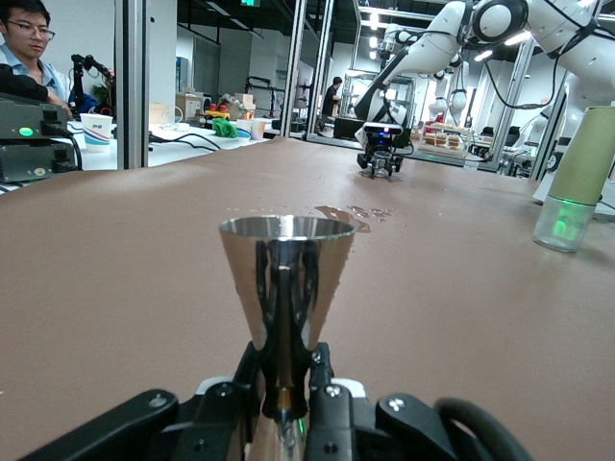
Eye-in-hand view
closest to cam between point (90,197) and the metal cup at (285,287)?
The metal cup at (285,287).
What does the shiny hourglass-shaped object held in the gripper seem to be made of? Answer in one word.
Metal
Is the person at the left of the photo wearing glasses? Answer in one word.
Yes
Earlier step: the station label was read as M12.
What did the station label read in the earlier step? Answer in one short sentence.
The station label read M12.
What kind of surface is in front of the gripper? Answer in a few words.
A smooth brown tabletop
